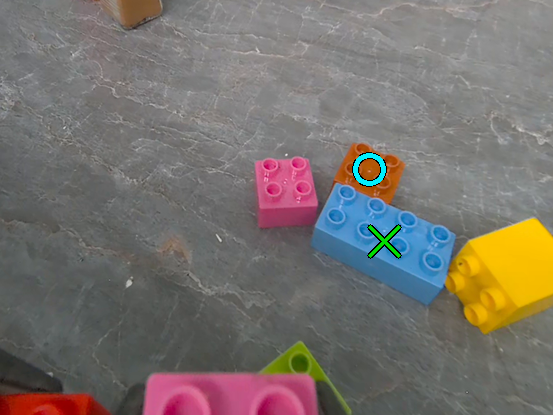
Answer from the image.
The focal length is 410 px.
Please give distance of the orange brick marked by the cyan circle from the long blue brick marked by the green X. 4cm
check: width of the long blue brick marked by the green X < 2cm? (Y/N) N
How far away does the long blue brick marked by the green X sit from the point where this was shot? 20cm
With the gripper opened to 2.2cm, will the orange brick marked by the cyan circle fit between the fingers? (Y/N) N
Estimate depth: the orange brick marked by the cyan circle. 23cm
